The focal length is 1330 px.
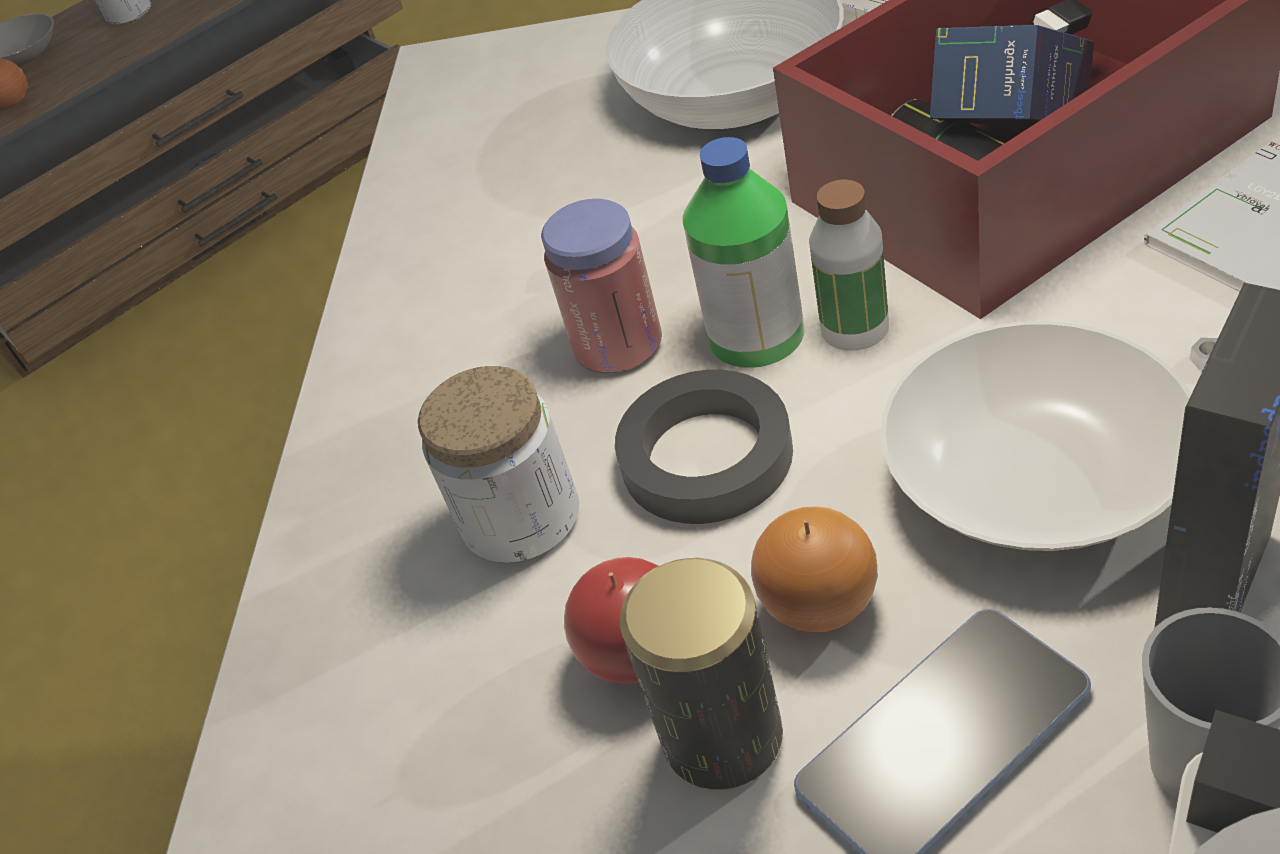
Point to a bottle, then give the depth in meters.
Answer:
(743, 260), 0.849 meters

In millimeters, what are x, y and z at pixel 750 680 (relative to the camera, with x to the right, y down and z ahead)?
(54, 123, 645)

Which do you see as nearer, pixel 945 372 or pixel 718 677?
pixel 718 677

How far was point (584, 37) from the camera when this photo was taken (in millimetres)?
1272

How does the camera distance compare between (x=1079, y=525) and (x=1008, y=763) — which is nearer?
(x=1008, y=763)

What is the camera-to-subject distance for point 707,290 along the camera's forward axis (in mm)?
881

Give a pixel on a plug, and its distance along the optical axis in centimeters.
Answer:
[1065,17], 98.5 centimeters

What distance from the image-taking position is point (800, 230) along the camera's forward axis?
3.312ft

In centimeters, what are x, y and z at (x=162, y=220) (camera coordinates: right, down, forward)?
(-84.3, -36.4, 235.0)

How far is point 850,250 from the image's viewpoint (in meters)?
0.850

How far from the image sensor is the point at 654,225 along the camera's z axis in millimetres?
1049

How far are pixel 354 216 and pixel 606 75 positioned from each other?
0.878 feet

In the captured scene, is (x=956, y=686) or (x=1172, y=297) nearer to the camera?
(x=956, y=686)

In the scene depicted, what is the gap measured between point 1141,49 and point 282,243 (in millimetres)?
1876

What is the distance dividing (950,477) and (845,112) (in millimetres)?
267

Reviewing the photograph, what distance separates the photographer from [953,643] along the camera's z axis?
0.727 meters

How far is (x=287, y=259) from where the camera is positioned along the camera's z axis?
253.6 centimetres

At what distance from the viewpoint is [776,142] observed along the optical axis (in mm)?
1094

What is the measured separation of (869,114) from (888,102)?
14.7 cm
